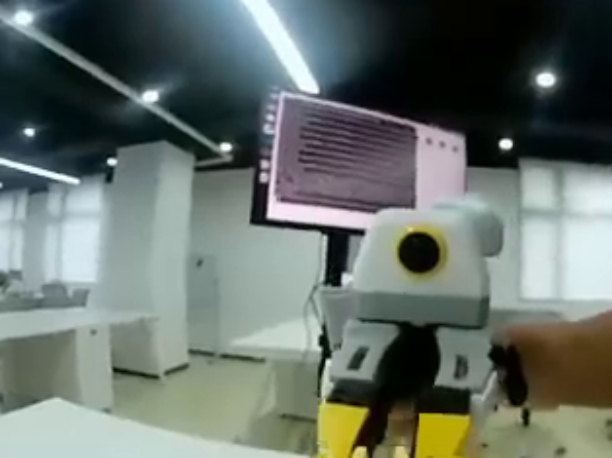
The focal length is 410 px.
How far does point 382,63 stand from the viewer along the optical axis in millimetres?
3149

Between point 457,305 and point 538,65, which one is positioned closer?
point 457,305

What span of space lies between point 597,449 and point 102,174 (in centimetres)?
622.9

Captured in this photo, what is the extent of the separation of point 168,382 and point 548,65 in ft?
15.035

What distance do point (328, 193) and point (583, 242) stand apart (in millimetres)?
4447

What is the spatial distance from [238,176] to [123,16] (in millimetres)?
2918

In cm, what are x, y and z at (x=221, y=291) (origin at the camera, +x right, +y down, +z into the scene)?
(-106.8, 75.1, 504.3)

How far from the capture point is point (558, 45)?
2.484 meters

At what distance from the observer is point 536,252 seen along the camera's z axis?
13.826 ft

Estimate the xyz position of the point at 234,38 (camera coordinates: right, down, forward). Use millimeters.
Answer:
(-583, -1467, 2905)

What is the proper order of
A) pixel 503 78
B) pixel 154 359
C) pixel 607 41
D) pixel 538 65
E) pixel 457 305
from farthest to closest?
pixel 154 359 → pixel 503 78 → pixel 538 65 → pixel 607 41 → pixel 457 305

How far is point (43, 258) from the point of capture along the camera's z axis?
5209 millimetres

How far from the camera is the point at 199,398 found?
344.7 centimetres

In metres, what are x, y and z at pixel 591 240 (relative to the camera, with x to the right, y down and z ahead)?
(3.348, 0.044, 4.045)

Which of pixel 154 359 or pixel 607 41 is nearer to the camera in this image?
pixel 607 41

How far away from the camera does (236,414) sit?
3057mm

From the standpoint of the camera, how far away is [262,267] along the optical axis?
4.967 meters

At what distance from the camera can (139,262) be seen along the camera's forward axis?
4.212 m

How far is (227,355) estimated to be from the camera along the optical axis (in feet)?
16.577

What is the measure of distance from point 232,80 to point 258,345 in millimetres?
2370

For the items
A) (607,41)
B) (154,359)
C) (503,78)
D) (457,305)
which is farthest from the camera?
(154,359)

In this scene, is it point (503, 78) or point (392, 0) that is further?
point (503, 78)

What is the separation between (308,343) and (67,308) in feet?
9.639
